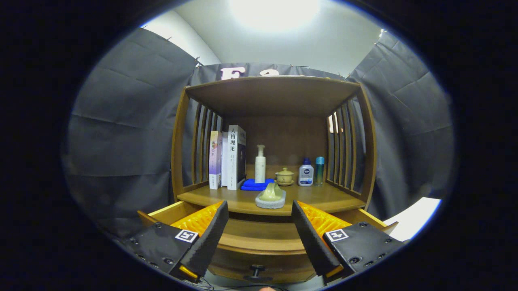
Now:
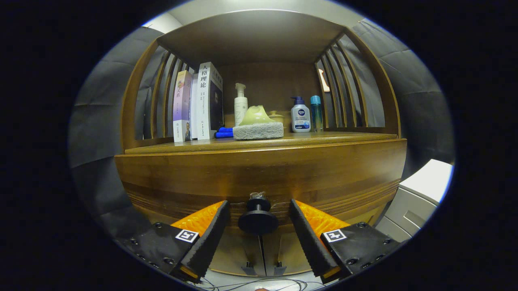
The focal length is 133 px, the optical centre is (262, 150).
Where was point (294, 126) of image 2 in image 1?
[300, 181]
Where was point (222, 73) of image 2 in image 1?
[246, 126]
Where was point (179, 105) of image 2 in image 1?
[214, 163]
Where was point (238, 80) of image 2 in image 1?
[259, 134]
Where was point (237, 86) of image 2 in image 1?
[258, 146]
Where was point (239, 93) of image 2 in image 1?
[259, 153]
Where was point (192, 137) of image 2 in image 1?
[222, 185]
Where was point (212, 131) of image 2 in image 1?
[238, 184]
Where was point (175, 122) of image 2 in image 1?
[210, 175]
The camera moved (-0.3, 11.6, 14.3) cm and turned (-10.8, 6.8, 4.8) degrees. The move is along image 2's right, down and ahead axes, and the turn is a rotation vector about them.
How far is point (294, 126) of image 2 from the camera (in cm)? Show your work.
Same point in image 1: (300, 181)
Lens distortion: too large to triangulate
Depth by eye ≈ 40.6 cm
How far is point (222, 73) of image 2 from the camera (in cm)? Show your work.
Same point in image 1: (246, 126)
Lens distortion: too large to triangulate
Depth by eye ≈ 44.5 cm
